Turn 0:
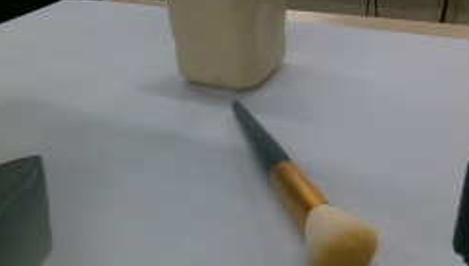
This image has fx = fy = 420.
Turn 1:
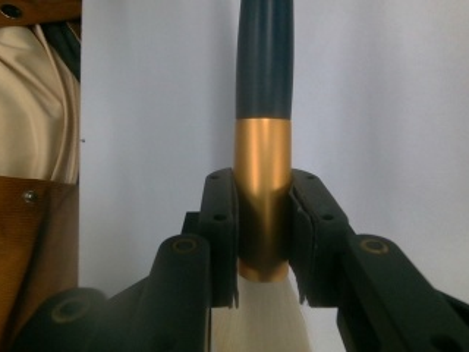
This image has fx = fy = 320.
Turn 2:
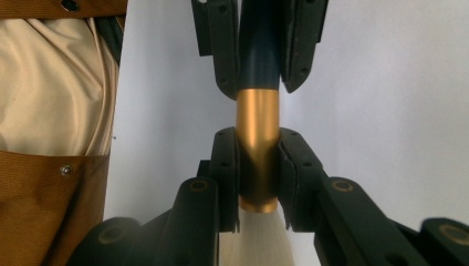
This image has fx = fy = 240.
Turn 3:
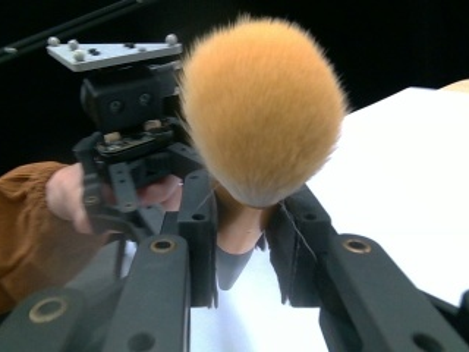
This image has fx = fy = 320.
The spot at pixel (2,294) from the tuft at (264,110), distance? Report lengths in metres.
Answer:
Roughly 0.340 m.
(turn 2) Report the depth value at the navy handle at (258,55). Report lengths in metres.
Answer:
Roughly 0.078 m.
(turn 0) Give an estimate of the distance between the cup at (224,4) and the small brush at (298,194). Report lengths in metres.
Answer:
Roughly 0.162 m.
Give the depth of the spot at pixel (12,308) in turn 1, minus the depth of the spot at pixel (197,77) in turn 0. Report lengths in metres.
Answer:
-0.137 m.
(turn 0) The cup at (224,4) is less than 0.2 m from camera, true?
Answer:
No.
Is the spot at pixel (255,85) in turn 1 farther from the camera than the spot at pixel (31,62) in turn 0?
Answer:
No.
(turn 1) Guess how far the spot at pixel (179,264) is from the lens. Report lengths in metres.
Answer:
Roughly 0.064 m.
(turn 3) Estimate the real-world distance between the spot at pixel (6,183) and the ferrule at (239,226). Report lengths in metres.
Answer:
Roughly 0.265 m.
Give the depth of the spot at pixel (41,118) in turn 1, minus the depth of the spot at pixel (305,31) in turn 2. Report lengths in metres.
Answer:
0.174 m.
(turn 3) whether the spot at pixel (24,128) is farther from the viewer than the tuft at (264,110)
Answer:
Yes.
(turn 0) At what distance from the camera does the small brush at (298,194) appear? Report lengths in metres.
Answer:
Roughly 0.219 m.
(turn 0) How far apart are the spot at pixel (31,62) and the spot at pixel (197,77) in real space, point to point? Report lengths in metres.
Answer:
Roughly 0.223 m.
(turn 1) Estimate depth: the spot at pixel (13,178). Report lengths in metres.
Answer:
Roughly 0.206 m.
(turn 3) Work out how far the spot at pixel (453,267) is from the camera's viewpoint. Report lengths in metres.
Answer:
Roughly 0.236 m.
